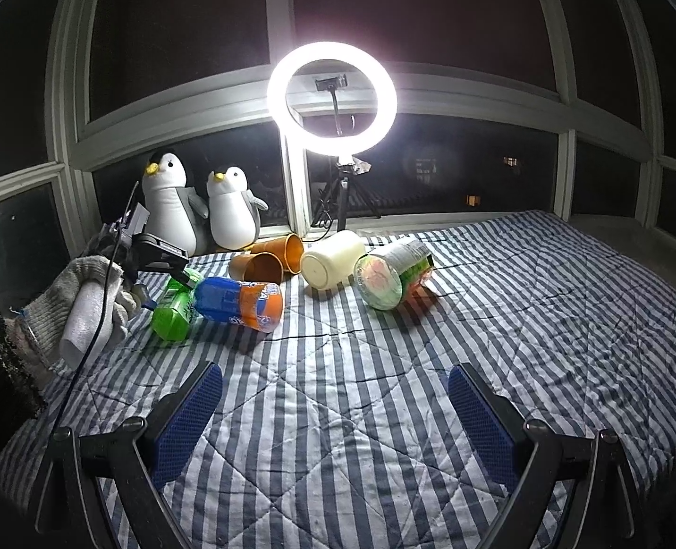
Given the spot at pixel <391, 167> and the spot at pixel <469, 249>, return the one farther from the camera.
The more distant is the spot at pixel <391, 167>.
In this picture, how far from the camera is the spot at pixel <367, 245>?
The spot at pixel <367, 245> sits about 24.9 in away.
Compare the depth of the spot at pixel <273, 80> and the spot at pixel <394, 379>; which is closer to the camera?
Should be the spot at pixel <394, 379>.
